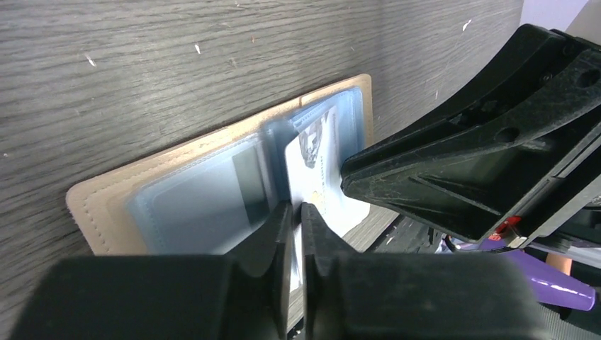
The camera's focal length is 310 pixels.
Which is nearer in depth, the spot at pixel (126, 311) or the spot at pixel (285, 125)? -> the spot at pixel (126, 311)
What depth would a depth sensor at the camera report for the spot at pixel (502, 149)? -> 0.146 m
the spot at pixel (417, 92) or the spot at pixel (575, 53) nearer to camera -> the spot at pixel (575, 53)
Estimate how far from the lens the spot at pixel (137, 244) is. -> 0.113 m
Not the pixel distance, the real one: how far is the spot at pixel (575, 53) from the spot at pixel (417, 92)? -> 0.125 m
